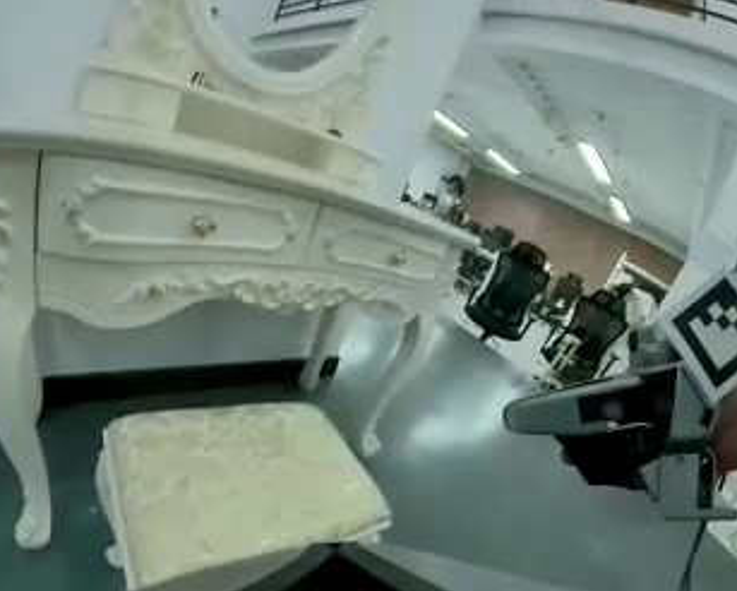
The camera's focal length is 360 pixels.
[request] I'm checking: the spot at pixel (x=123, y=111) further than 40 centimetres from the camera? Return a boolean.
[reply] True
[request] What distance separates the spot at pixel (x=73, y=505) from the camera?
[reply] The depth is 52.9 centimetres.
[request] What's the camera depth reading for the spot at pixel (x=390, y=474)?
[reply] Roughly 106.3 centimetres from the viewpoint.
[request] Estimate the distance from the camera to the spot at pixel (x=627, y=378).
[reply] About 21.4 centimetres from the camera.
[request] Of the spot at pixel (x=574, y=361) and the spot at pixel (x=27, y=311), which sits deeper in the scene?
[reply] That's the spot at pixel (x=574, y=361).
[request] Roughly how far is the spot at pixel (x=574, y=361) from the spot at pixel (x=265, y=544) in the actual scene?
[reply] approx 310.8 centimetres
